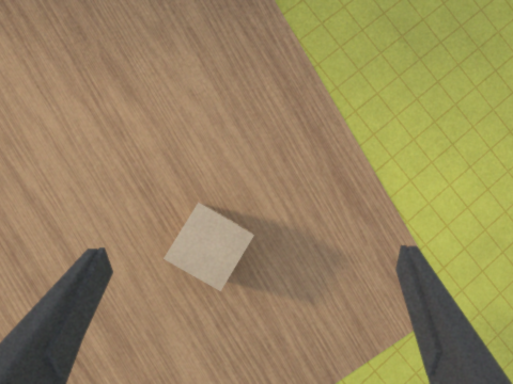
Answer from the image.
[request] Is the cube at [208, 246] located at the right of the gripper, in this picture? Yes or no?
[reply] no
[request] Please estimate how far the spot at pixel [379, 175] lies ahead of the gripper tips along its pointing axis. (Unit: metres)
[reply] Roughly 0.115 m.
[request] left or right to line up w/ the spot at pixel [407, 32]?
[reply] Should be right.
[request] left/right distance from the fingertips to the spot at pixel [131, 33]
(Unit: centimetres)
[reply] 7.6 cm left, approximately.
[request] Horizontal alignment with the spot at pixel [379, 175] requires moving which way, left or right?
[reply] Looks like right.
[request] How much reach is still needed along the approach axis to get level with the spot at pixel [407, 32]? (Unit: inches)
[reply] Roughly 6.8 in.
